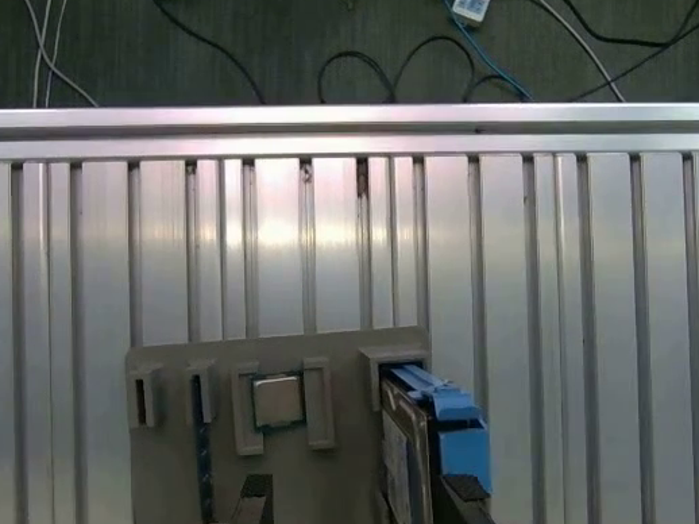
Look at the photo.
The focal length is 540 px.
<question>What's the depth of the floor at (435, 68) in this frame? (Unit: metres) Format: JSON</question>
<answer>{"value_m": 1.279}</answer>
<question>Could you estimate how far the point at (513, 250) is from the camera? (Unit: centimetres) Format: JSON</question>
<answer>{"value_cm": 38.9}</answer>
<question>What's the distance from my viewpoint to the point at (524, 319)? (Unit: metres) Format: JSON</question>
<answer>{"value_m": 0.386}</answer>
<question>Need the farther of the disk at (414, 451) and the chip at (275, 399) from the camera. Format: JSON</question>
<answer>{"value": "chip"}</answer>
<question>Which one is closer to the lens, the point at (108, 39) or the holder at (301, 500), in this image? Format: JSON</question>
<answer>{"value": "holder at (301, 500)"}</answer>
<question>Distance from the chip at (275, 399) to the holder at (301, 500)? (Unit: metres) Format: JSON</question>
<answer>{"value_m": 0.073}</answer>
